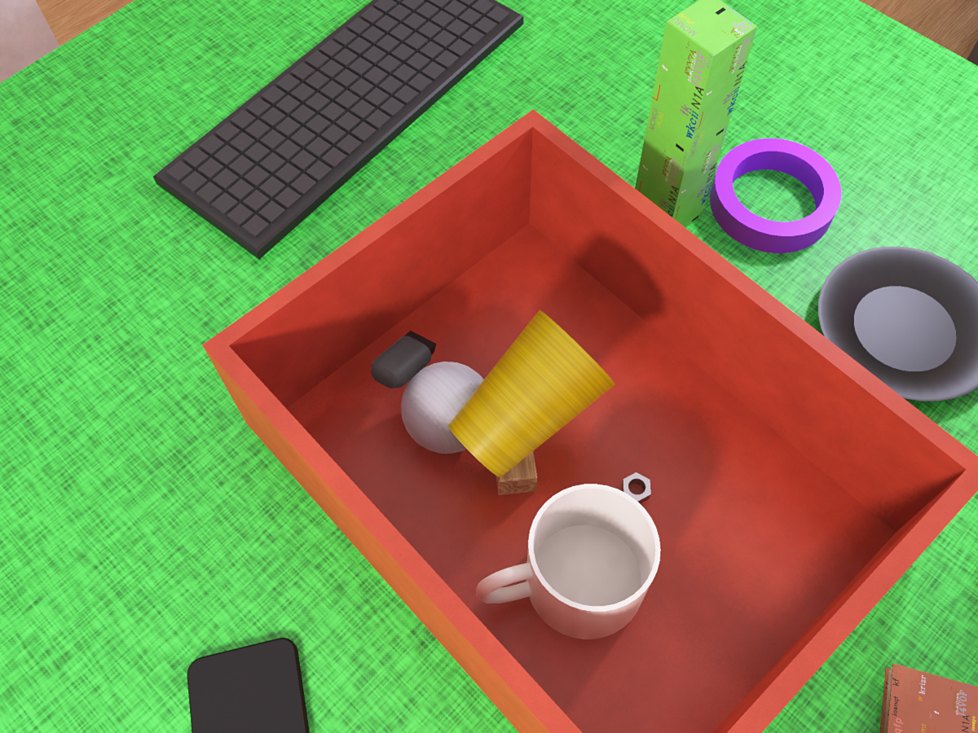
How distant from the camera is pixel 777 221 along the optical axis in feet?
2.646

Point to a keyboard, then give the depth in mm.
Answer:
(332,114), 850 mm

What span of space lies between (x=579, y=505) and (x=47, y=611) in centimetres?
37.5

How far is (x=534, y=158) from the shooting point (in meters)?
0.731

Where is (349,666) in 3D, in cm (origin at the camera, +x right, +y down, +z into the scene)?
(-9.4, 20.2, 63.4)

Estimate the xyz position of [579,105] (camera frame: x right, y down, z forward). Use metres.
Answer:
(0.084, -0.241, 0.873)

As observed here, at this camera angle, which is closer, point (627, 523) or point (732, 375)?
point (627, 523)

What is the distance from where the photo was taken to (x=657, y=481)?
2.268ft

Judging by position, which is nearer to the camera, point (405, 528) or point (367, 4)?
point (405, 528)

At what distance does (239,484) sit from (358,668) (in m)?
0.164

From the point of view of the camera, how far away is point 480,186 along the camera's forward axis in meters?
0.708

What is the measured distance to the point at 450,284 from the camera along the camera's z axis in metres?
0.777

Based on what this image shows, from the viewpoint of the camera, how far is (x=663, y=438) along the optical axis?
2.322 ft

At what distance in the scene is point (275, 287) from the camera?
782 mm

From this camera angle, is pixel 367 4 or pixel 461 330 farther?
pixel 367 4

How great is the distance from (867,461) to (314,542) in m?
0.389

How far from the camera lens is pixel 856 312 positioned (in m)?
0.757

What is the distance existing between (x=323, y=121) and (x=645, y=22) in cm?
33.2

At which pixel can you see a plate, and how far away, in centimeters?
(905, 320), 75.3 centimeters
